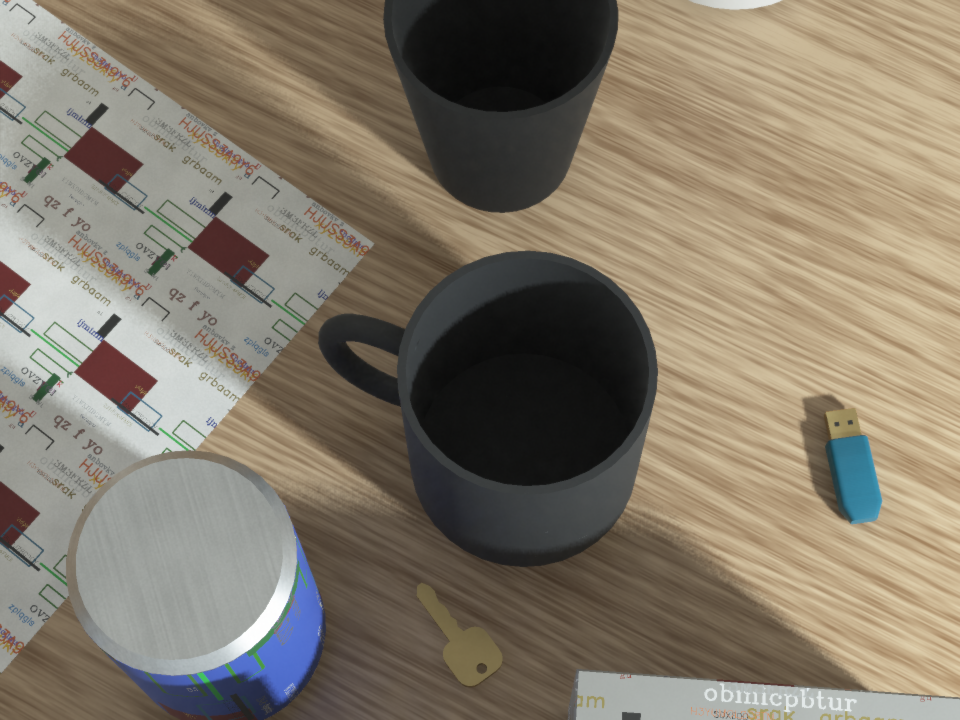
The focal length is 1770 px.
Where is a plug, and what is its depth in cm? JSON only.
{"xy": [852, 467], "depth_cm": 67.8}
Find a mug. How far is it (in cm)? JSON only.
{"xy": [515, 402], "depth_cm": 69.4}
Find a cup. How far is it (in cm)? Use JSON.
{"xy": [500, 77], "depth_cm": 74.0}
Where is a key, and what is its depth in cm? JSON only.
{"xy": [462, 643], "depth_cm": 66.2}
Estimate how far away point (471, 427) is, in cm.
69.1
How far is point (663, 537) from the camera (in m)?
0.68
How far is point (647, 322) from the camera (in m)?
0.71
